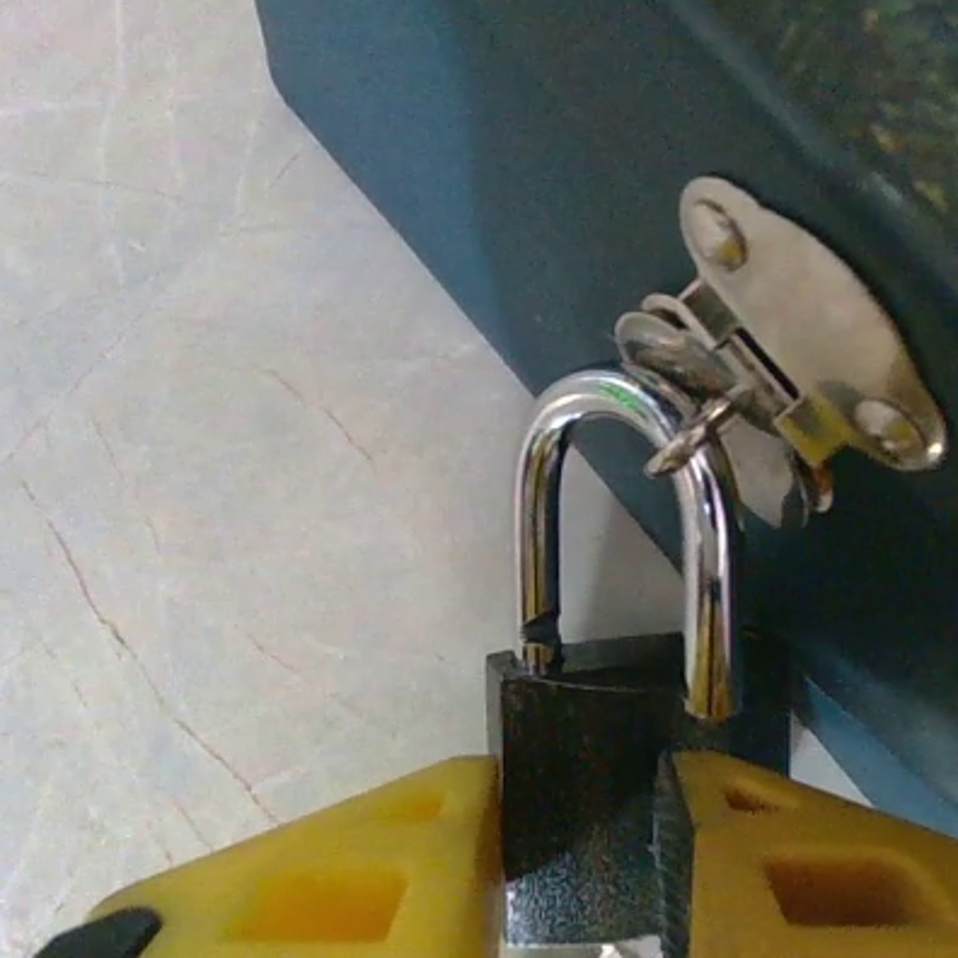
- Measuring in pixels up from the bottom edge of the photo, is the padlock located at (574,748) at a lesser height than the small metal hasp located at (811,332)?
- yes
- If a fog effect that thickens with distance were added to this image, which of the padlock located at (574,748) or the small metal hasp located at (811,332) would look more washed out?
- the padlock
- If an editor dragged the two together until they overlapped, respecting occlusion by depth, which of the padlock located at (574,748) or the small metal hasp located at (811,332) would stay fully visible?
- the small metal hasp
- If this image were rotated 180 degrees, on which side of the padlock located at (574,748) would the small metal hasp located at (811,332) be, right or left?
- left
- Would a robot be mistaken if it reported that the small metal hasp located at (811,332) appears left of the padlock located at (574,748) in the camera image?
- yes
